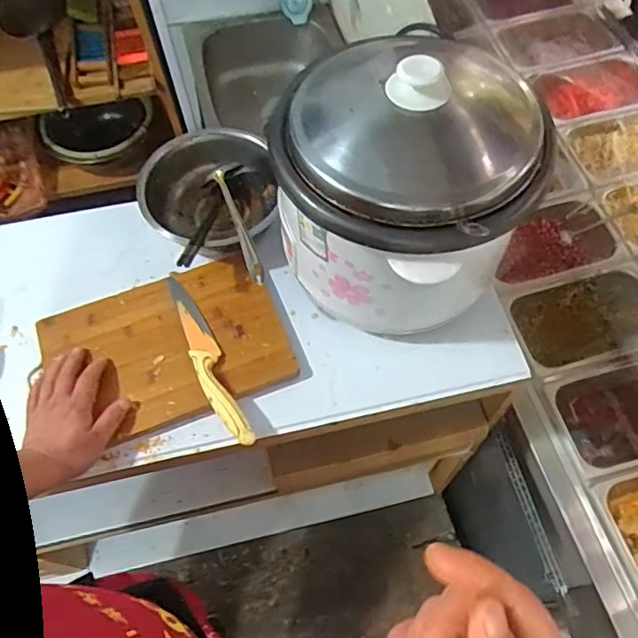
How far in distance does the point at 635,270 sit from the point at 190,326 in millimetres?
773

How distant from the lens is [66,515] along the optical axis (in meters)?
0.94

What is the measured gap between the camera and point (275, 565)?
136.9cm

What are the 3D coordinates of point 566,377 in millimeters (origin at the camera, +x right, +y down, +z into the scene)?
(399, 95, 943)

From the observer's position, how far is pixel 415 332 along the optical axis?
76.1 cm

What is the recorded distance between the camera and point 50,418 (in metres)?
0.65

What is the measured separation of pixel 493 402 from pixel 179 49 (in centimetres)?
102.7

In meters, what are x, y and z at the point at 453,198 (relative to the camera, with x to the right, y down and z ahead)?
(0.126, -0.113, 0.549)

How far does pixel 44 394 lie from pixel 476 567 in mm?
577

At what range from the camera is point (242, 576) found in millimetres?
1373

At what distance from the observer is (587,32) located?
1.45 metres

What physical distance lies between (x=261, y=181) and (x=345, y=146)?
0.31 metres

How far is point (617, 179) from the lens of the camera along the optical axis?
1.14m

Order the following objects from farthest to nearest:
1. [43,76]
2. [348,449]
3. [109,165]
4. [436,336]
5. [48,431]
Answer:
1. [109,165]
2. [43,76]
3. [348,449]
4. [436,336]
5. [48,431]

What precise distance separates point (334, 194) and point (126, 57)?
1018 mm

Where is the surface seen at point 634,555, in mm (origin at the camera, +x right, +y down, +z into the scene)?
(468, 349, 866)

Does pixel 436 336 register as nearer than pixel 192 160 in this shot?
Yes

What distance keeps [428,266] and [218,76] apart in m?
0.93

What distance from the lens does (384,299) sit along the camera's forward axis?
0.66 meters

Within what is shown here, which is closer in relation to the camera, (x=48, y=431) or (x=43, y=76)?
(x=48, y=431)

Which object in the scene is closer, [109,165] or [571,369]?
[571,369]

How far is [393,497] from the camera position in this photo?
4.178 ft

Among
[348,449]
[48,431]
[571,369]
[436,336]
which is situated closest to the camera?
[48,431]
